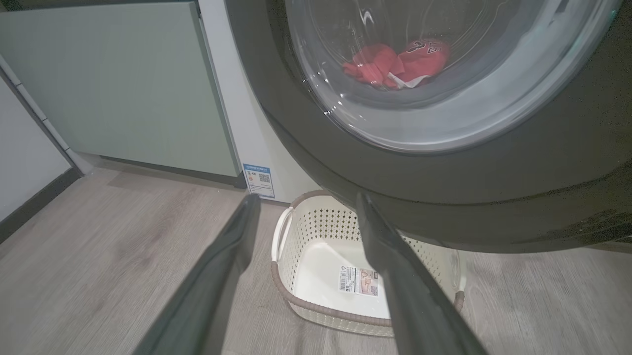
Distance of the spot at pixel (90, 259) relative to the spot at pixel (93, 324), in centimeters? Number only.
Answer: 18.3
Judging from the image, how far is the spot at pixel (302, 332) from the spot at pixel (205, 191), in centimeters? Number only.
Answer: 50.9
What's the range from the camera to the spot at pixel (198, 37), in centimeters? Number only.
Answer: 41.7
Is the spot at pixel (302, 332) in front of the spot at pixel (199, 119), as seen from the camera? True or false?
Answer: true
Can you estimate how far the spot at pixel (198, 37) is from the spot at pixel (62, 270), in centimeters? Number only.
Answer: 64.9
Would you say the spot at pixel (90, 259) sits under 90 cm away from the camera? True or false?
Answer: true
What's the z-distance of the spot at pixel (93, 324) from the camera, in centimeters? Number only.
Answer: 47.9
